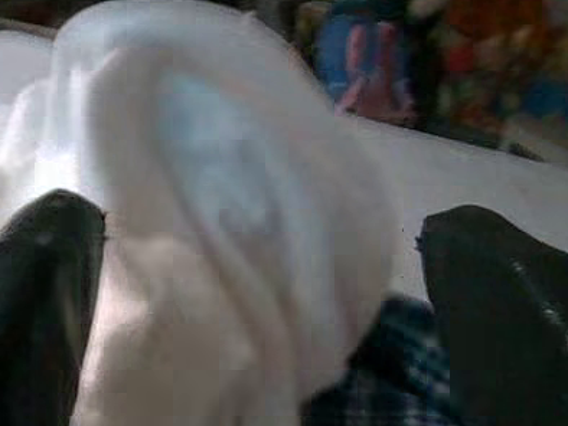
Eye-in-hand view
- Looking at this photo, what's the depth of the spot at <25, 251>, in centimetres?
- 7.1 centimetres
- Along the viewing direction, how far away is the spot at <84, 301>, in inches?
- 3.2 inches
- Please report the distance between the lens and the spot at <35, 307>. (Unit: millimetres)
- 65 millimetres
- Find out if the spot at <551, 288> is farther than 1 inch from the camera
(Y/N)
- Y
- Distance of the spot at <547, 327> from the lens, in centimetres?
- 7.2 centimetres
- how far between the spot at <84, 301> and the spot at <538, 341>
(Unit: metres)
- 0.059 metres
